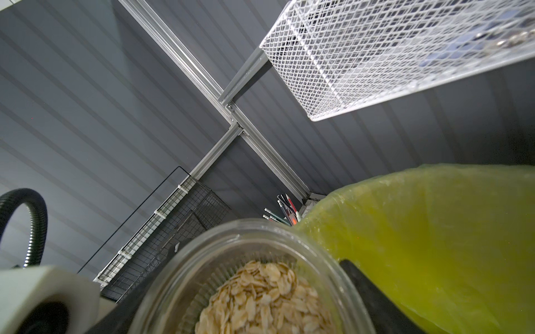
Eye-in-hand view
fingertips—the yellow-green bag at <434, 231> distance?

17.0 cm.

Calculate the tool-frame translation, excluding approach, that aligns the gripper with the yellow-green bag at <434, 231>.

Right by 15.4 cm / down by 3.6 cm.

